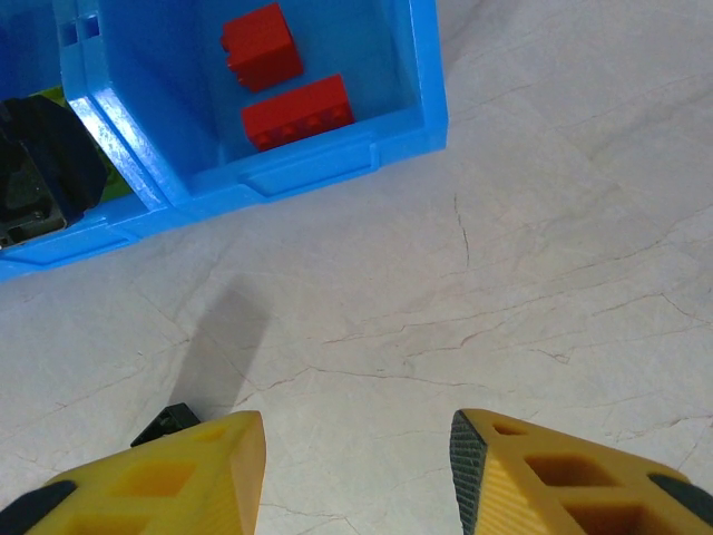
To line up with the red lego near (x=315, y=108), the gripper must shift left.
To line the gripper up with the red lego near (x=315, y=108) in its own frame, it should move 2.3 cm to the left and 4.4 cm up.
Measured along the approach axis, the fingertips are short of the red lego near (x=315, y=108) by 20.0 cm.
